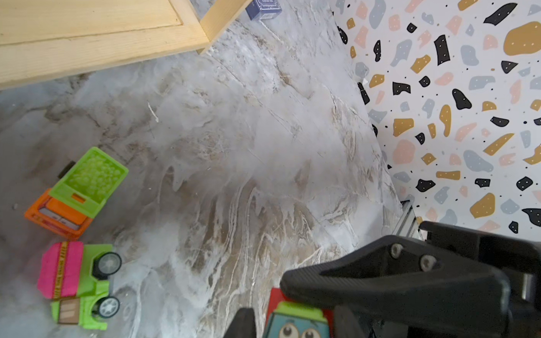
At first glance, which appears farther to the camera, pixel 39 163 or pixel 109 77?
pixel 109 77

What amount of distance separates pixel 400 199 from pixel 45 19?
2.326ft

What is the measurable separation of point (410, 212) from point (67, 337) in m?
0.67

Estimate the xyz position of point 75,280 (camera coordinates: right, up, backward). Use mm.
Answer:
(-108, -59, -155)

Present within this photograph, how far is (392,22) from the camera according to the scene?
56.5 cm

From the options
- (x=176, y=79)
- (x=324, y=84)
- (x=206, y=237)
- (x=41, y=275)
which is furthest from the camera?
(x=324, y=84)

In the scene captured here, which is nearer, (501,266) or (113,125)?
(501,266)

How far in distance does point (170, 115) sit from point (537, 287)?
0.27 metres

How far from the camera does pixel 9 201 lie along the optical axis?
0.17 meters

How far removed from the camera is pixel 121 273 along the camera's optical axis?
19.3 cm

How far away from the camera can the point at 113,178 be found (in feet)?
0.59

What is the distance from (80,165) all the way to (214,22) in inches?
6.77

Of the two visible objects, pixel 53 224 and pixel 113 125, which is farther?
pixel 113 125

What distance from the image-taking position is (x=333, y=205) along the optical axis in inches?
15.69

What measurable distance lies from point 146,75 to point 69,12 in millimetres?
61

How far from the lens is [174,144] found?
9.63 inches

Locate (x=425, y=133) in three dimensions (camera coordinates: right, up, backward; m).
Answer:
(0.370, 0.078, -0.584)

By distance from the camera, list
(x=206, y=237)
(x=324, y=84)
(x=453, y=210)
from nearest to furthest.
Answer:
(x=206, y=237), (x=324, y=84), (x=453, y=210)

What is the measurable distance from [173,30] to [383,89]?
52.4cm

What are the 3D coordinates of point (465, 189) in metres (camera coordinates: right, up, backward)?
(0.454, -0.044, -0.562)

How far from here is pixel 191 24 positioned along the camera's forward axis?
26.3 cm

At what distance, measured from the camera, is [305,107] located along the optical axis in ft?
1.35

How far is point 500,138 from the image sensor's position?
0.50 meters
